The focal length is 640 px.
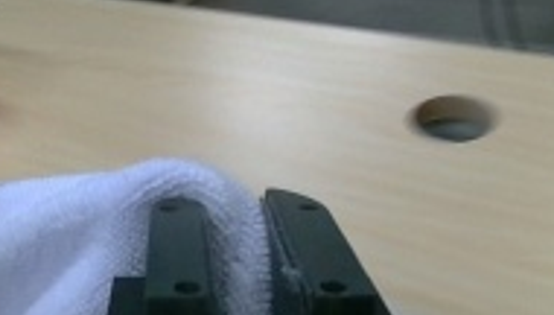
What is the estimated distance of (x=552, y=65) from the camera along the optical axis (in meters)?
0.445

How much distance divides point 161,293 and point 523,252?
286 mm

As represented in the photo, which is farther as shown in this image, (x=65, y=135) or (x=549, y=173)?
(x=65, y=135)

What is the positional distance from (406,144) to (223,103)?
0.136 meters

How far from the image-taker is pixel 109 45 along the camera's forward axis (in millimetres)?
565

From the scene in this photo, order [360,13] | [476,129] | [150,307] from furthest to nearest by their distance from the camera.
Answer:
[360,13] > [476,129] > [150,307]

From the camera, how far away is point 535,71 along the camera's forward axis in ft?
1.452

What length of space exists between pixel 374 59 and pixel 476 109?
0.297 ft

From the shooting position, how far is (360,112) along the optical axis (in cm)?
43.4

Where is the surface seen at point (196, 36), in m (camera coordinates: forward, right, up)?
(0.552, -0.071, 0.104)

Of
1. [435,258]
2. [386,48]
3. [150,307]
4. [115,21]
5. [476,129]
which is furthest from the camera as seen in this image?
[115,21]

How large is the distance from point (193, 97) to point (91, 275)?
0.370 meters

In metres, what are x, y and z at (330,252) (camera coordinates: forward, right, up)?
(0.087, 0.007, -0.013)

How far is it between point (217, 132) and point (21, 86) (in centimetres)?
20.8

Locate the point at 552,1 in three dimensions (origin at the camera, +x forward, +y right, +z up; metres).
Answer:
(1.498, 0.584, 0.333)

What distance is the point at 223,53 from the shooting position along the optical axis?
20.51 inches

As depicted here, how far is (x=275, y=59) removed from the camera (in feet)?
1.642

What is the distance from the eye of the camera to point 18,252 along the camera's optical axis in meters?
0.122

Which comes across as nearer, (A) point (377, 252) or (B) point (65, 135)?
(A) point (377, 252)

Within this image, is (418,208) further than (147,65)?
No

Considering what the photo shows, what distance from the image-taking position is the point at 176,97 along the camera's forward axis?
0.479 meters

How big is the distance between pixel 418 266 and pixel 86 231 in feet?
0.779

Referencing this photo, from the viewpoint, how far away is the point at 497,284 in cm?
31.3
